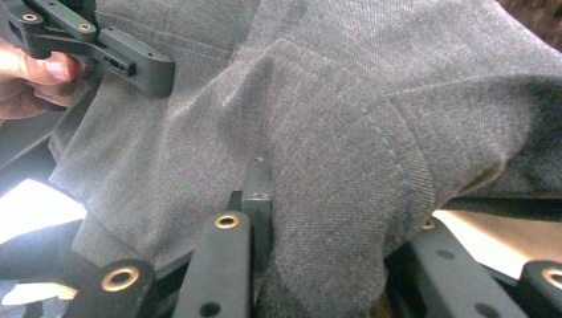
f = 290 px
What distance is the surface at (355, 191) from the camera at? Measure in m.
0.06 m
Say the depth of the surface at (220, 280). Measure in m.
0.05 m
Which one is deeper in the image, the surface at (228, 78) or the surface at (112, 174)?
the surface at (112, 174)
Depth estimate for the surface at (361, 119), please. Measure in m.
0.07 m
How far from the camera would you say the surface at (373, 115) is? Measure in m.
0.07 m
